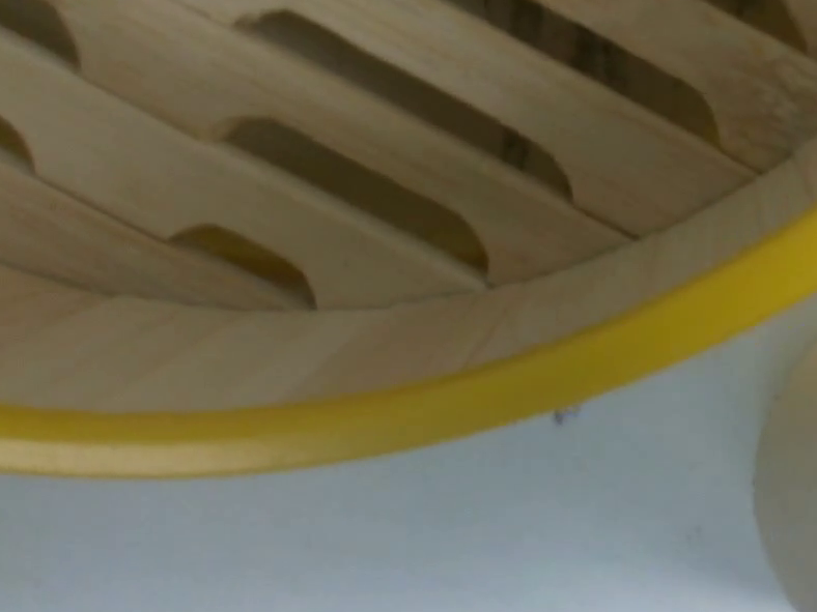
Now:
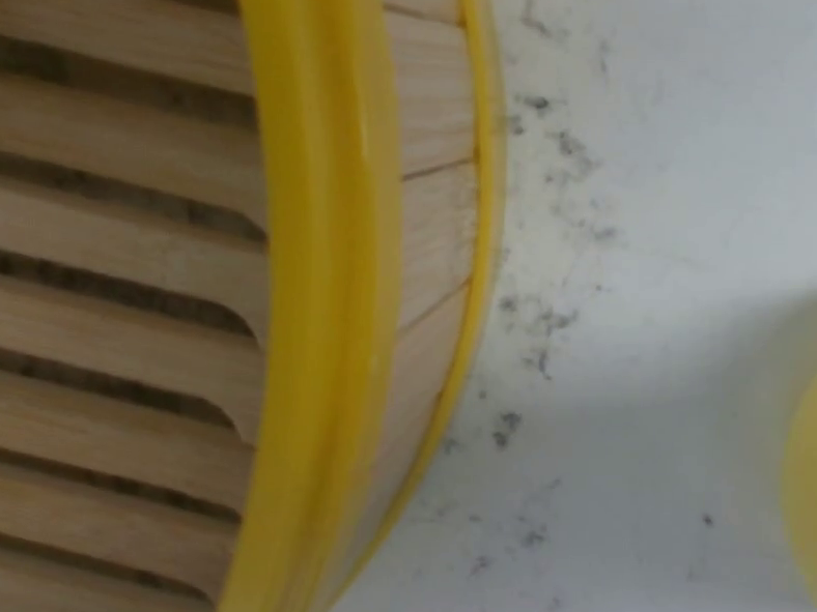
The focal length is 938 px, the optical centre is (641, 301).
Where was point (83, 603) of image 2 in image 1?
[569, 80]
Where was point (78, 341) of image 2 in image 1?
out of view
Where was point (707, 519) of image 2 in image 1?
out of view
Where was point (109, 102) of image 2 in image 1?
out of view
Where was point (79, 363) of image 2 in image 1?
out of view
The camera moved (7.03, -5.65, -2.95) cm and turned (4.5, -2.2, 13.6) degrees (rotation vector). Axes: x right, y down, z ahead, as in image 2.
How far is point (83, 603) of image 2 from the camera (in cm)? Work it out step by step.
Match in image 1: (569, 80)
Lens distortion: small
Corrected for the turn = (569, 80) rotated by (-4.5, 2.2, -13.6) degrees = (565, 175)
Parallax in x = 565 - 83 = 482 px
Pixels from centre = 565 - 641 = -76 px
Depth = (focal length * move right - pixels from centre * move ahead) / parallax = (938 * 7.03 - (-76) * (-2.95)) / 482 = (6594.14 - 224.2) / 482 = 6369.94 / 482 = 13.2 cm
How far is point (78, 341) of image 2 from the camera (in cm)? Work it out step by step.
Match in image 1: out of view, so can't triangulate
Depth ≈ 12.6 cm
